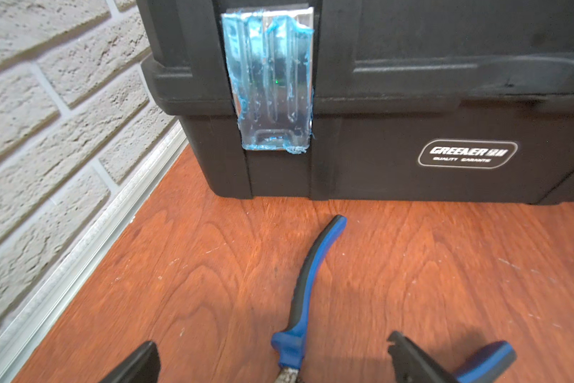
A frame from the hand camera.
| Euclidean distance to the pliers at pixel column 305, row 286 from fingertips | 0.071 m |
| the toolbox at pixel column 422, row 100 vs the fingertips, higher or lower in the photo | higher |
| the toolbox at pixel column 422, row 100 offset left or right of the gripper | 0.078 m right |
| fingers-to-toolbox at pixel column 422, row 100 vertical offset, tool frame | 0.078 m up |
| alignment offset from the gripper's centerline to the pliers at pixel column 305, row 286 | 0.018 m right and 0.031 m down |
